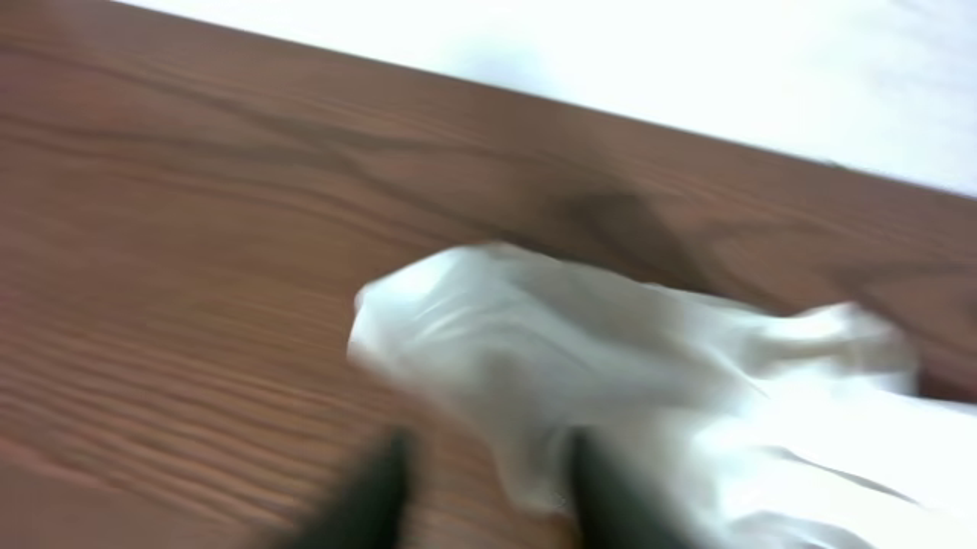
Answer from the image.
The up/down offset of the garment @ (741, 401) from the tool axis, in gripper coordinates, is 135mm down.
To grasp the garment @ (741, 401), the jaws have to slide right.
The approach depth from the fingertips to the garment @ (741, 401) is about 172mm.
